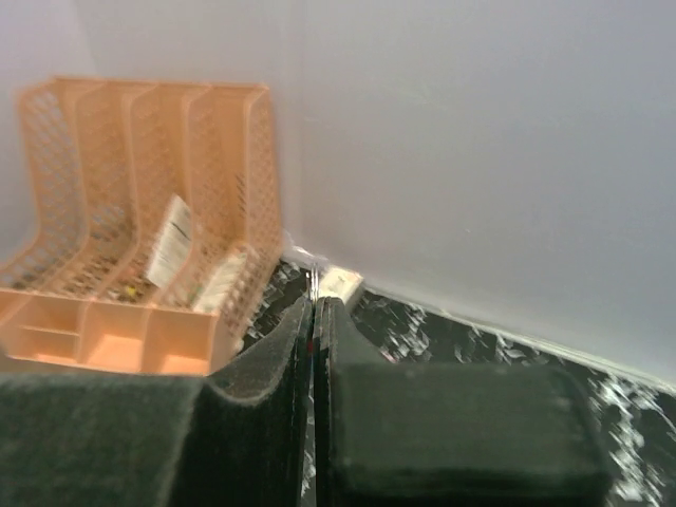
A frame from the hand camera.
1. Has the point at (630, 389) got more than 100 centimeters of space between it and the camera?
a) Yes b) No
b)
2. Has the point at (589, 137) got more than 18 centimeters of space between it and the camera?
a) No b) Yes
b)
3. Has the point at (137, 262) got more than 100 centimeters of space between it and the camera?
a) Yes b) No
b)
4. Has the point at (287, 389) got more than 20 centimeters of space between it and the camera?
a) Yes b) No
b)
5. Has the point at (289, 444) got more than 10 centimeters of space between it and the camera?
a) No b) Yes
a)
